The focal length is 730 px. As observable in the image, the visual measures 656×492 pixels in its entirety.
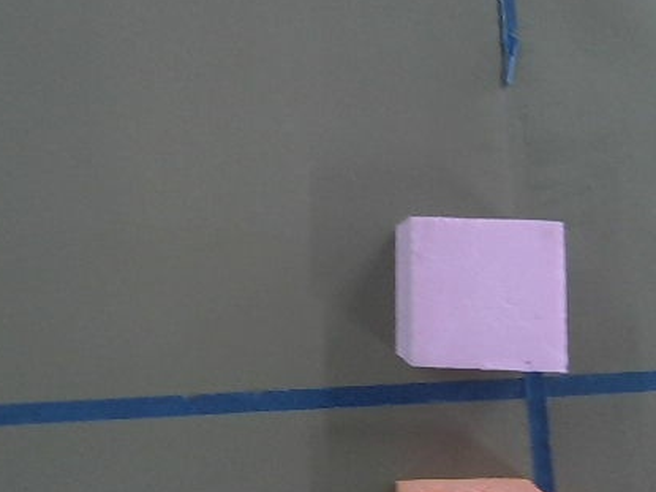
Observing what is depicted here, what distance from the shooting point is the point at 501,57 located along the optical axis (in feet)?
1.090

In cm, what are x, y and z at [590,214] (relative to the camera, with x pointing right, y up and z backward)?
(12.0, 1.4, -33.3)

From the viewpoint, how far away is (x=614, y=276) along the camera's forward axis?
1.095 ft

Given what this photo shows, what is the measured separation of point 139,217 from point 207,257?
0.035 metres

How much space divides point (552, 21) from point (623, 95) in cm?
4.7

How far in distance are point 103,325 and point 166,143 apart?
0.085 metres

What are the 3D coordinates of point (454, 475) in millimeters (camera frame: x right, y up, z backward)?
(56, -102, -330)

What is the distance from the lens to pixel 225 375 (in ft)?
1.070

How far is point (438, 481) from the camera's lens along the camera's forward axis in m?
0.327

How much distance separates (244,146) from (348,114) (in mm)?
49

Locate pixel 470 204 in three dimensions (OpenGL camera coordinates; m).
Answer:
(0.064, 0.019, -0.331)

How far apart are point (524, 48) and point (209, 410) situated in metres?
0.216

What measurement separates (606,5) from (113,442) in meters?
0.297

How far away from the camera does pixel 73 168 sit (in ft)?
1.062

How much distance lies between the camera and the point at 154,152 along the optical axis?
0.325 meters

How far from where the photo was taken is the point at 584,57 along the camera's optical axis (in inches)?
13.14

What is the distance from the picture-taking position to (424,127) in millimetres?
330

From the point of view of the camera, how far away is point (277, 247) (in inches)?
12.89
